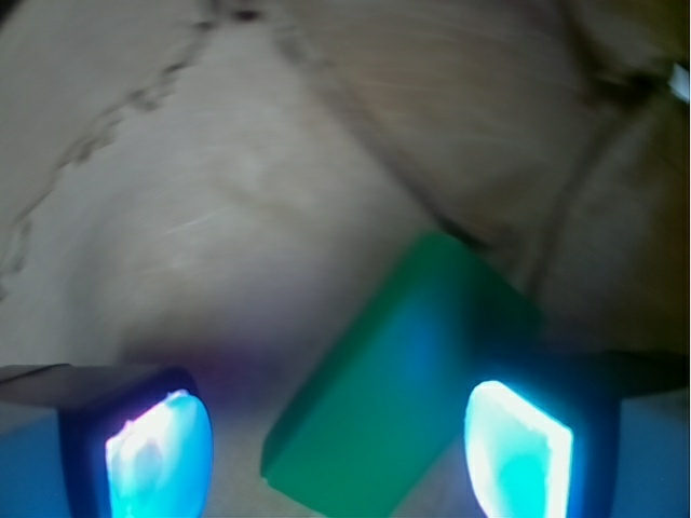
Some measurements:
**Estimate the real-world distance between pixel column 105, row 63 and pixel column 505, row 31. (in centimeters) No need to be exact.**
The segment joining pixel column 105, row 63 and pixel column 505, row 31 has a length of 9 cm.

**Estimate the real-world distance between pixel column 400, row 362 and pixel column 214, row 322. (in centimeters) No need to be exact.**
The segment joining pixel column 400, row 362 and pixel column 214, row 322 has a length of 4 cm.

**Estimate the real-world distance between pixel column 351, row 251 and pixel column 186, row 278. (in centimeters) No need to be exact.**
The segment joining pixel column 351, row 251 and pixel column 186, row 278 has a length of 4 cm.

**what depth is pixel column 186, row 278 at
(in centimeters) No need to be exact.**
The estimated depth of pixel column 186, row 278 from the camera is 8 cm.

